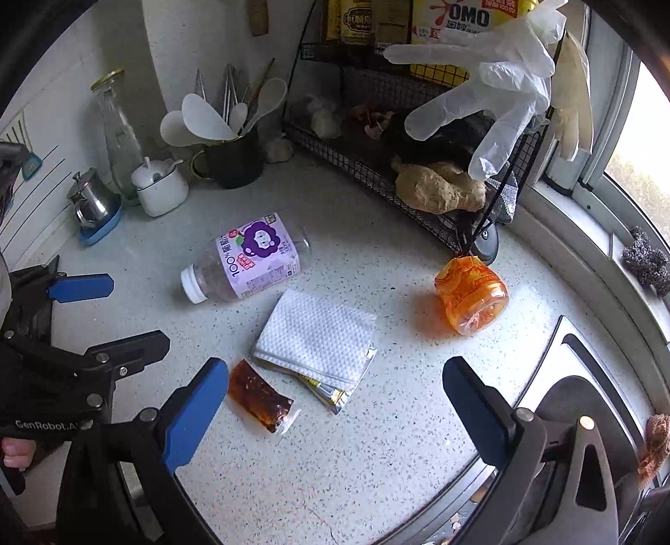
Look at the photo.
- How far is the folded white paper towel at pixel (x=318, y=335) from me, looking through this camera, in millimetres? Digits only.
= 225
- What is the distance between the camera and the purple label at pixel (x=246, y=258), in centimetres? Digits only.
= 23.8
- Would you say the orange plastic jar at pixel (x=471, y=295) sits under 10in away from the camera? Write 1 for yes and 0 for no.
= 1
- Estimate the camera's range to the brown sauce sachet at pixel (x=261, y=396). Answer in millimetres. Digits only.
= 197
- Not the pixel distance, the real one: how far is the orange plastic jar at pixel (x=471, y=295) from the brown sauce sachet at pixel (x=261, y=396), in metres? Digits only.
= 0.199
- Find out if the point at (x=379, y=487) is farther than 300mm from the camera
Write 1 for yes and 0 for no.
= 0
